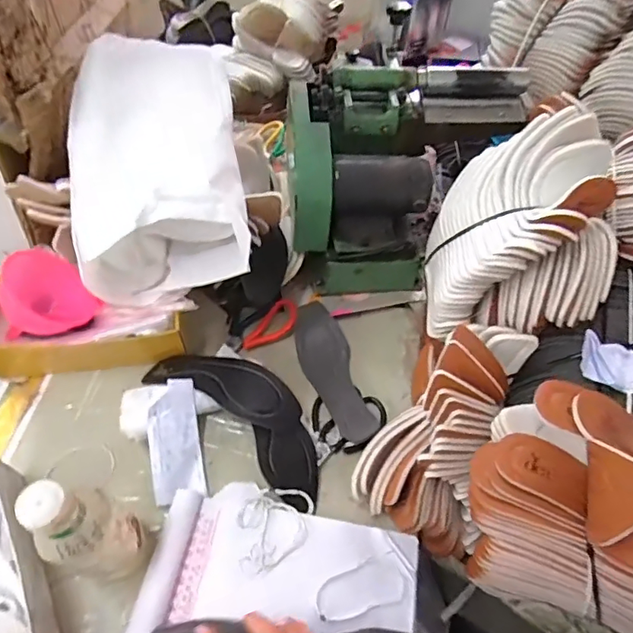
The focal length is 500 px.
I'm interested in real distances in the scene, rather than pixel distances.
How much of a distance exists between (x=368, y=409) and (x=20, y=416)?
0.481 m

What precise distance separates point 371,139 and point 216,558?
2.062ft

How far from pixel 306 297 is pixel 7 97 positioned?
48.7cm

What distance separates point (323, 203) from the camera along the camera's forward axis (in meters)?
0.723

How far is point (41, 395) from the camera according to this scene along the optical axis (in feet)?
2.360

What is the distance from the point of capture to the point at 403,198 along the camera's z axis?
0.738 metres

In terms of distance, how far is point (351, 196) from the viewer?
0.735m

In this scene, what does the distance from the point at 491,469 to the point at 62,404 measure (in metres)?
0.579

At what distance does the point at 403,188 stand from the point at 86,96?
0.441 meters

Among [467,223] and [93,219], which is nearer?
[93,219]

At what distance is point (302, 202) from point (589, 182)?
36.2 centimetres

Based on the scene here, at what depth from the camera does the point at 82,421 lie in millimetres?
715

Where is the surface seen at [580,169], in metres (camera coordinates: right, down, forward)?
(0.305, -0.170, 0.578)

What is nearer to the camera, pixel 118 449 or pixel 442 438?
pixel 442 438

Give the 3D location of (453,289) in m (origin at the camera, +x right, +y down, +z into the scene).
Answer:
(0.175, -0.035, 0.641)

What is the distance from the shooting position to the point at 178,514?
0.614 m

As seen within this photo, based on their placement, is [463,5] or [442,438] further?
[463,5]

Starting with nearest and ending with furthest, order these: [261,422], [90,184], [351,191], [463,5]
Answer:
[90,184]
[261,422]
[351,191]
[463,5]

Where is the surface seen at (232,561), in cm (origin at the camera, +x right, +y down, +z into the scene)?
(-9.7, 28.6, 58.9)

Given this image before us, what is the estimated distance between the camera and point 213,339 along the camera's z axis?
2.598 ft

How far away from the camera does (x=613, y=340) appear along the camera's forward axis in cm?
58.4

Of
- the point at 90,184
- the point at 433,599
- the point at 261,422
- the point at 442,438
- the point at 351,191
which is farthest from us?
the point at 433,599

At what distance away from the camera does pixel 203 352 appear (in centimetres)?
77.9
